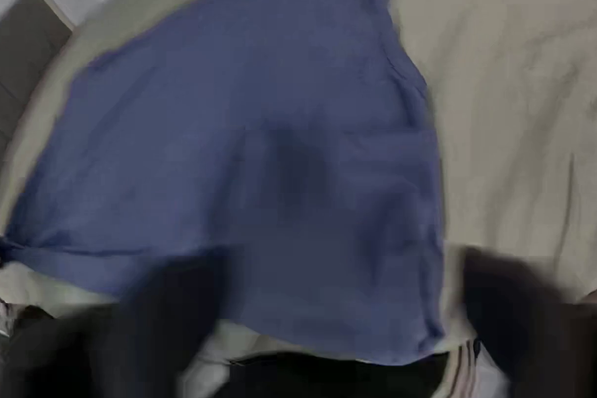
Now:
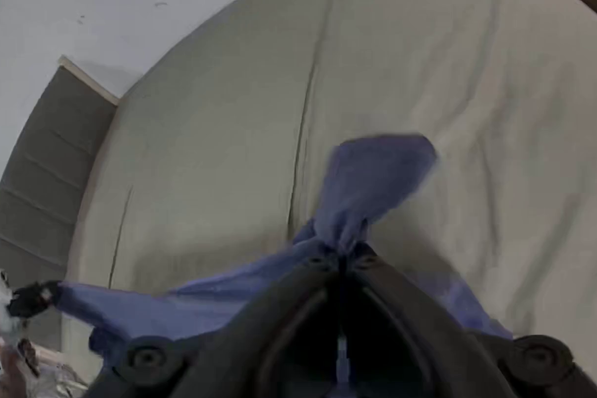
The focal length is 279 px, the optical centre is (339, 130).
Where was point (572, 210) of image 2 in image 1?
[463, 18]
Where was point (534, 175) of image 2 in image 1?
[430, 0]
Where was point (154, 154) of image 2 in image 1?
[109, 44]
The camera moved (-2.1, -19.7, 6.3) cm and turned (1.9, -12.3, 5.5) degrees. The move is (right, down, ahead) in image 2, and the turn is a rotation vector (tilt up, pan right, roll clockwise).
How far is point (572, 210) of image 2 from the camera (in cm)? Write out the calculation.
Same point in image 1: (463, 18)
Lens distortion: too large to triangulate
Depth by eye ≈ 17.8 cm
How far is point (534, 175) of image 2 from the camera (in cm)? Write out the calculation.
Same point in image 1: (430, 0)
Lens distortion: too large to triangulate
Depth by eye ≈ 21.0 cm
